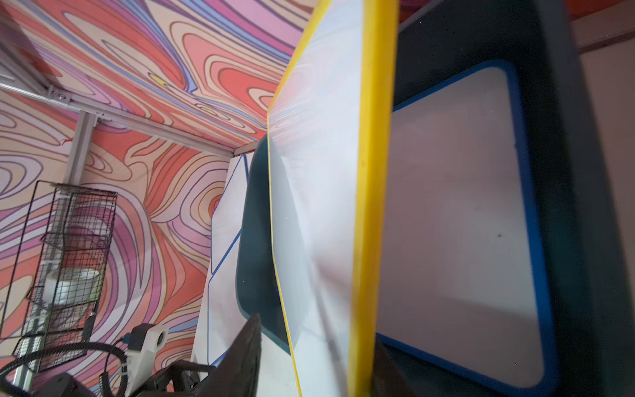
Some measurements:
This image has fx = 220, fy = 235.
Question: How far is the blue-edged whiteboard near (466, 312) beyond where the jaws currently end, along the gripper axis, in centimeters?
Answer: 4.5

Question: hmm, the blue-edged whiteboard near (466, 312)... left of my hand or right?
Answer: right

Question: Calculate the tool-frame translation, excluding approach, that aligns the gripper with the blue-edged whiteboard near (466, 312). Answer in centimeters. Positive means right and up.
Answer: (11.1, -4.8)

